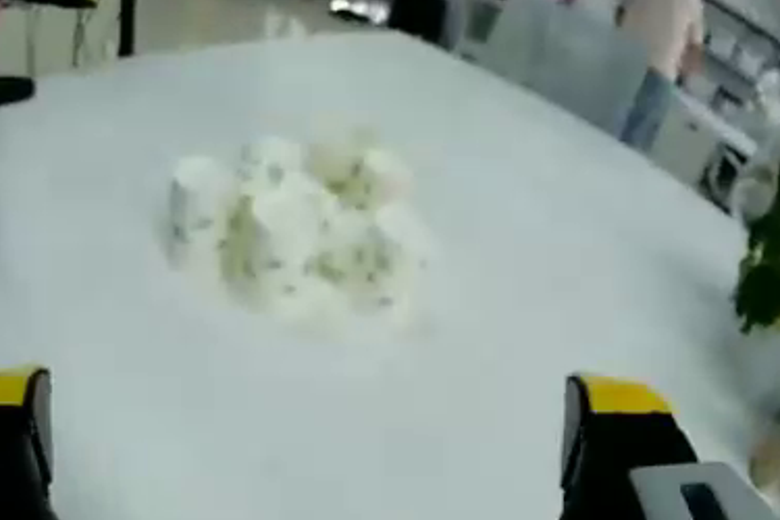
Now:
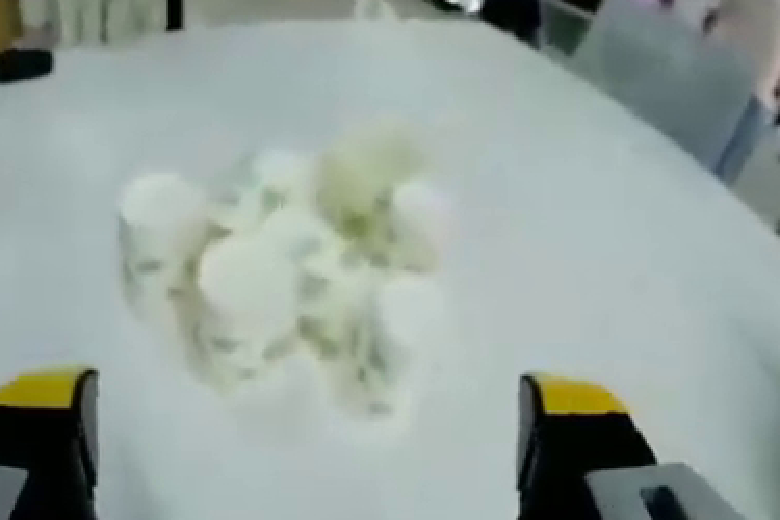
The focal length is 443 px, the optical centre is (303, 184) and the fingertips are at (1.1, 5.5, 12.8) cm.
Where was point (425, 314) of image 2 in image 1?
[408, 226]
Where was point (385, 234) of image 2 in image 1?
[363, 188]
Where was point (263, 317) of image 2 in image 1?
[300, 242]
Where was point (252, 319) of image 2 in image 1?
[294, 243]
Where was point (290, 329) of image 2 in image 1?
[315, 254]
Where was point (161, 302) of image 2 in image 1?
[209, 254]
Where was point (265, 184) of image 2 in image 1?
[266, 162]
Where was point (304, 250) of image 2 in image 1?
[313, 199]
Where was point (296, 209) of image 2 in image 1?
[297, 175]
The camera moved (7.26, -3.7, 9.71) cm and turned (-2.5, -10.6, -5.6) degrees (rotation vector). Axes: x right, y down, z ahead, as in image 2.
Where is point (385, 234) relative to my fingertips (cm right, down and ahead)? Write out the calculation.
In image 1: (363, 188)
Lens distortion: small
Corrected for the turn = (363, 188) rotated by (2.5, 10.6, 5.6) degrees = (450, 179)
Disparity in x = 450 - 385 = 65 px
Pixels from centre = 450 - 303 = 147 px
Depth = (focal length * move right - pixels from centre * move ahead) / disparity = (443 * 7.26 - 147 * 9.71) / 65 = (3216.18 - 1427.37) / 65 = 1788.81 / 65 = 27.5 cm
Right of the camera = (x - centre x) * depth / focal length = (385 - 303) * 27.5 / 443 = 5.1 cm
Down from the camera = (y - centre y) * depth / focal length = (234 - 184) * 27.5 / 443 = 3.1 cm
From the fingertips = (right, down, depth) - fingertips = (5.1, 3.1, 27.5) - (1.1, 5.5, 12.8) = (4.0, -2.4, 14.7) cm
Would closing now pinch that exact spot? no
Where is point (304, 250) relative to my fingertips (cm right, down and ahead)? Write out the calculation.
In image 1: (313, 199)
Lens distortion: small
Corrected for the turn = (313, 199) rotated by (2.5, 10.6, 5.6) degrees = (396, 185)
Disparity in x = 396 - 304 = 92 px
Pixels from centre = 396 - 303 = 93 px
Depth = (focal length * move right - pixels from centre * move ahead) / disparity = (443 * 7.26 - 93 * 9.71) / 92 = (3216.18 - 903.03) / 92 = 2313.15 / 92 = 25.1 cm
Right of the camera = (x - centre x) * depth / focal length = (304 - 303) * 25.1 / 443 = 0.1 cm
Down from the camera = (y - centre y) * depth / focal length = (250 - 184) * 25.1 / 443 = 3.7 cm
From the fingertips = (right, down, depth) - fingertips = (0.1, 3.7, 25.1) - (1.1, 5.5, 12.8) = (-1.0, -1.8, 12.3) cm
Would closing now pinch that exact spot? no
